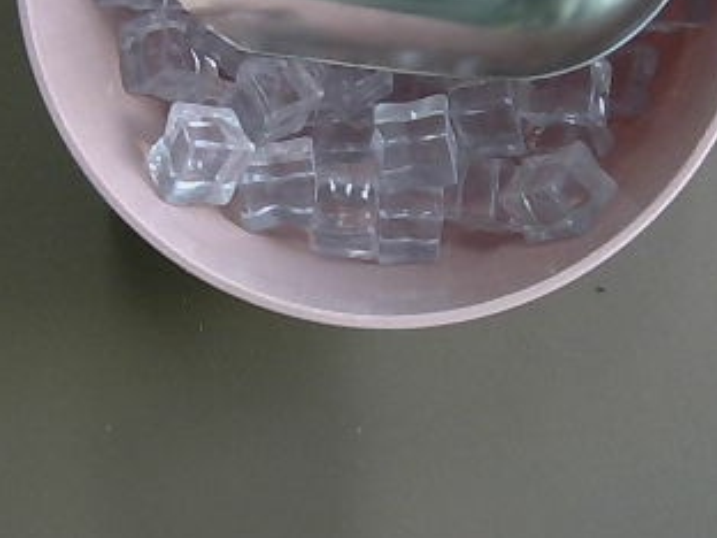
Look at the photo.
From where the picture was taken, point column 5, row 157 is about 0.385 m away.
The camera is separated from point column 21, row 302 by 0.386 m.
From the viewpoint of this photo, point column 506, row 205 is 0.313 m away.
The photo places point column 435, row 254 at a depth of 0.326 m.
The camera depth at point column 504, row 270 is 0.300 m.
